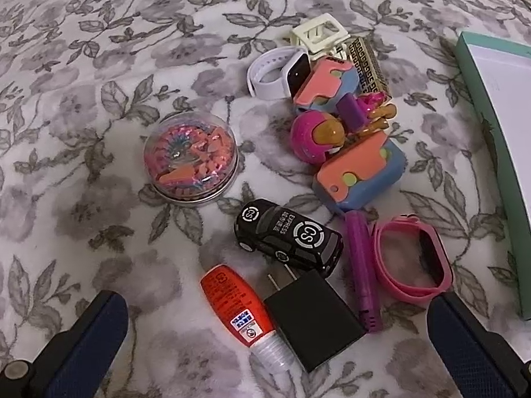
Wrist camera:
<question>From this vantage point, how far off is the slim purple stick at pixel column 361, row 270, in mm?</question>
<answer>216 millimetres</answer>
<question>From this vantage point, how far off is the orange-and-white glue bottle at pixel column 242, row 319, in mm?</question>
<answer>200 millimetres</answer>
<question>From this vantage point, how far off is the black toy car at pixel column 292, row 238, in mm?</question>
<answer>217 millimetres</answer>
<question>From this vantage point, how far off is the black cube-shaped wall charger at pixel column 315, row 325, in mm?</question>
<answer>190 millimetres</answer>
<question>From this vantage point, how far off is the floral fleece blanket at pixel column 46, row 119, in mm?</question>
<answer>307 millimetres</answer>
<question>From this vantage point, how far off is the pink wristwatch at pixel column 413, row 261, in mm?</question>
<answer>234 millimetres</answer>
